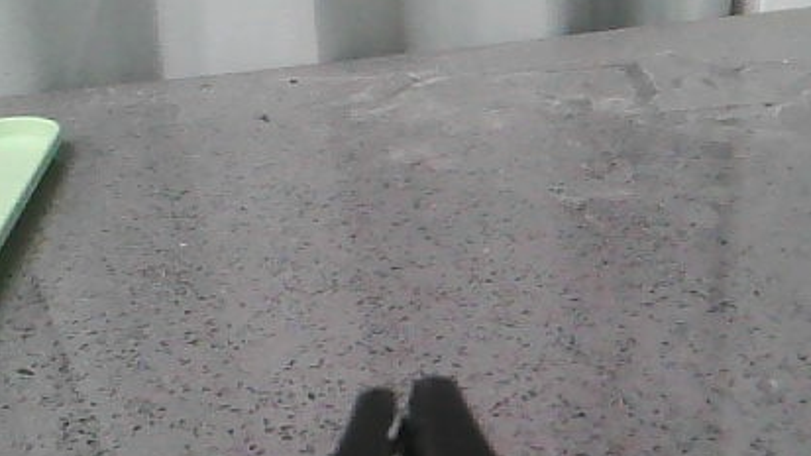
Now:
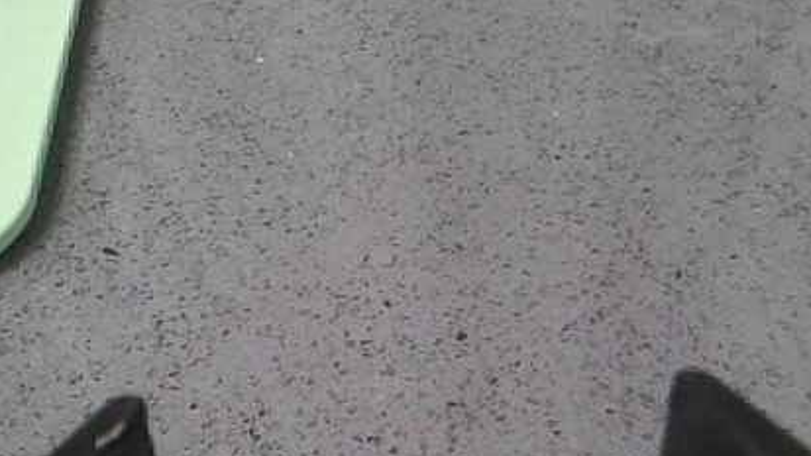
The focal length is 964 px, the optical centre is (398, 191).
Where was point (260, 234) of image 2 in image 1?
[184, 350]
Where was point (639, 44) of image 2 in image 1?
[564, 202]
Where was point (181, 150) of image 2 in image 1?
[113, 293]
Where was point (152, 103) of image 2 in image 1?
[89, 262]
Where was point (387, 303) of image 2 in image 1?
[311, 396]
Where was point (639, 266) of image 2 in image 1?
[571, 354]
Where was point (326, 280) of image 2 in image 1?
[249, 381]
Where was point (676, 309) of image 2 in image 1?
[610, 385]
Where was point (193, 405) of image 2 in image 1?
out of view
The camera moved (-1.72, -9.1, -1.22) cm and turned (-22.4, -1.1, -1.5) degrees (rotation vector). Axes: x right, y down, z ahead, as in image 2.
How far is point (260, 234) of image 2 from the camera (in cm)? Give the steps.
Match in image 1: (184, 350)
Lens distortion: small
With the camera's turn undone = (184, 350) rotated by (22.4, 1.1, 1.5) degrees = (202, -38)
Parallax in y = -38 - 234 = -272 px
Pixels from centre = -38 - 191 = -229 px
Depth = (focal length · move down - pixels from centre · move ahead) / parallax = (964 · (-9.1) - (-229) · (-1.22)) / (-272) = (-8772.4 - 279.38) / (-272) = -9051.78 / (-272) = 33.3 cm
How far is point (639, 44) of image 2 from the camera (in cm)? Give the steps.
Match in image 1: (564, 202)
Lens distortion: small
With the camera's turn undone = (564, 202) rotated by (22.4, 1.1, 1.5) degrees = (602, -189)
Parallax in y = -189 - 44 = -233 px
Pixels from centre = -189 - 191 = -380 px
Depth = (focal length · move down - pixels from centre · move ahead) / parallax = (964 · (-9.1) - (-380) · (-1.22)) / (-233) = (-8772.4 - 463.6) / (-233) = -9236 / (-233) = 39.6 cm
